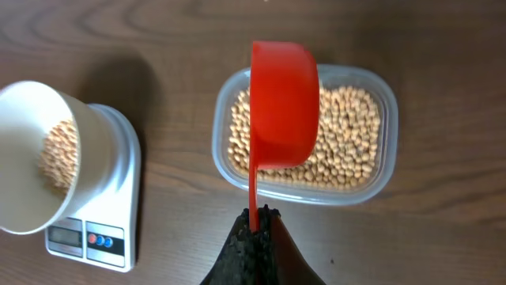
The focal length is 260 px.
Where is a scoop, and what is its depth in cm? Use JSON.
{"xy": [283, 83], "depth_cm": 9.9}
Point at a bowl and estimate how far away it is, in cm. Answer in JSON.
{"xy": [336, 75], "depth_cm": 22.5}
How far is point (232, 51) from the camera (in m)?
0.326
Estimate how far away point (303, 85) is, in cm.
10.0
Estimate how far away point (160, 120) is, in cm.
35.1
